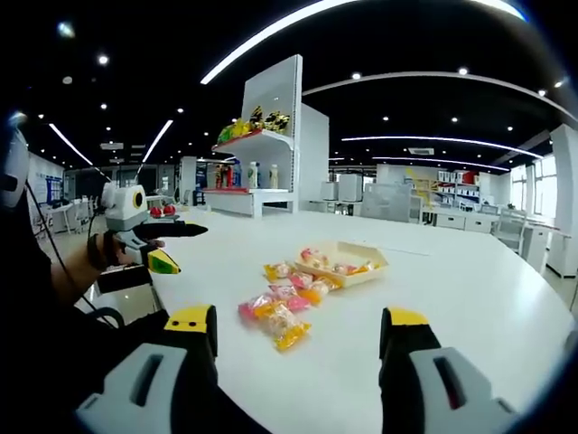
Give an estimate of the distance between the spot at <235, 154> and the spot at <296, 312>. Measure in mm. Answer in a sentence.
It comes to 1553mm.

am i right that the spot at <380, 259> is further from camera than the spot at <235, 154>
no

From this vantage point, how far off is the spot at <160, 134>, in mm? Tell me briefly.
3920mm.

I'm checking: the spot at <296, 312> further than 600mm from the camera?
no

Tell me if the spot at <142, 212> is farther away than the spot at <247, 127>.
no

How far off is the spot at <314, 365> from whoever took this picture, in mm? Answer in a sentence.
The depth is 157mm.

